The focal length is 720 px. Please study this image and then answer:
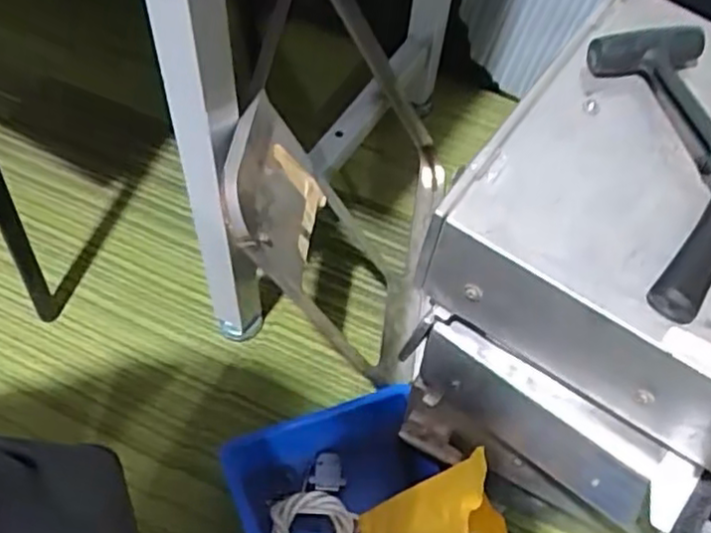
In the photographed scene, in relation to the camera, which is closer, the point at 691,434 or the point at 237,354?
the point at 691,434

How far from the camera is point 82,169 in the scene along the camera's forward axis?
3.389 ft

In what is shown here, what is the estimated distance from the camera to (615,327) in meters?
0.39

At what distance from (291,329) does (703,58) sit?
0.54 meters

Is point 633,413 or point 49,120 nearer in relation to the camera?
point 633,413

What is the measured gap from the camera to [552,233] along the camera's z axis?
42.1 centimetres

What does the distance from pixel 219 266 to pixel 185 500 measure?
0.816 ft

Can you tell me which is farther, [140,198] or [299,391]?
[140,198]

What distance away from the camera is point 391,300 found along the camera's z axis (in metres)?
0.81

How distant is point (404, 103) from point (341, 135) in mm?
254

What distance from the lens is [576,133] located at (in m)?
0.47

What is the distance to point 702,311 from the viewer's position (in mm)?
394

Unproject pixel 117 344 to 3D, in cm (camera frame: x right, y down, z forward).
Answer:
(-28.4, 9.4, 85.7)

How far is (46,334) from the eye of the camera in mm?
860

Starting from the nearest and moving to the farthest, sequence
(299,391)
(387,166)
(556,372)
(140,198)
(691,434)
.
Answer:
(691,434) → (556,372) → (299,391) → (140,198) → (387,166)

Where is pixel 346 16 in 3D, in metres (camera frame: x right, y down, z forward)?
(-0.011, -0.315, 0.933)

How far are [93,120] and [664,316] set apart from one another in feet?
3.31

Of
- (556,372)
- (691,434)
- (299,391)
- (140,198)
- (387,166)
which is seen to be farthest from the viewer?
(387,166)

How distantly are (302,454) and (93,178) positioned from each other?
1.741ft

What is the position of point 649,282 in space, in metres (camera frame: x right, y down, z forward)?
(0.167, 0.010, 0.405)

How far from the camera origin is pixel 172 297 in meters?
0.91

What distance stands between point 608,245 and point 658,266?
0.03 metres

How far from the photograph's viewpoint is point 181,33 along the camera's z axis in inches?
19.45
